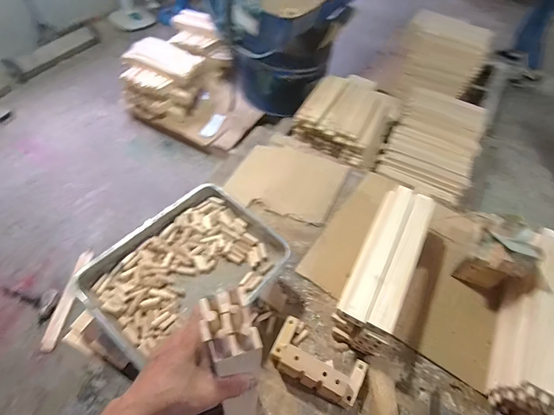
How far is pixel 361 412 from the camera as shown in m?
0.735

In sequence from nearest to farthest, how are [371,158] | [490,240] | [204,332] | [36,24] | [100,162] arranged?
1. [204,332]
2. [490,240]
3. [371,158]
4. [100,162]
5. [36,24]

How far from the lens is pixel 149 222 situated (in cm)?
79.8

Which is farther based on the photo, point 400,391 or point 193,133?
point 193,133

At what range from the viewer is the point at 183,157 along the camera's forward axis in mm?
2054

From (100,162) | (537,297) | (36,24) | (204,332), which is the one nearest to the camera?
(204,332)

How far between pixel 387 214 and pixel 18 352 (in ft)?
4.855

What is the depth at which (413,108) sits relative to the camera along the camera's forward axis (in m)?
2.021

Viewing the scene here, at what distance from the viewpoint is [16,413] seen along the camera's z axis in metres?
1.235

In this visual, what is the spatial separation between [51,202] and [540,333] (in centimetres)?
202.9

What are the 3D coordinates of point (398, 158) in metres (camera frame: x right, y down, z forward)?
(0.666, -0.265, 1.925)

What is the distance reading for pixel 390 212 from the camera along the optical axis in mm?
928

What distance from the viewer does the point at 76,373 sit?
1327mm

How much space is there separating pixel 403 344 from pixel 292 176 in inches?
22.22

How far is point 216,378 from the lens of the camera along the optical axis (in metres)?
0.408

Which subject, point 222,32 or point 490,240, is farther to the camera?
point 222,32

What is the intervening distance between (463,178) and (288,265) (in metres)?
1.331

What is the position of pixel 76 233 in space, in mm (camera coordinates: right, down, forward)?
(-965, 124, 1695)

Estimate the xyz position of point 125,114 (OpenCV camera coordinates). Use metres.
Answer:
(-0.970, -0.595, 2.254)

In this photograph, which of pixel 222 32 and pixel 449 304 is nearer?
pixel 449 304

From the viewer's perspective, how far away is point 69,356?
4.528ft

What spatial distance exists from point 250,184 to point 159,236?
34.6 centimetres

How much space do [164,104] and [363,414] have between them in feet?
6.414
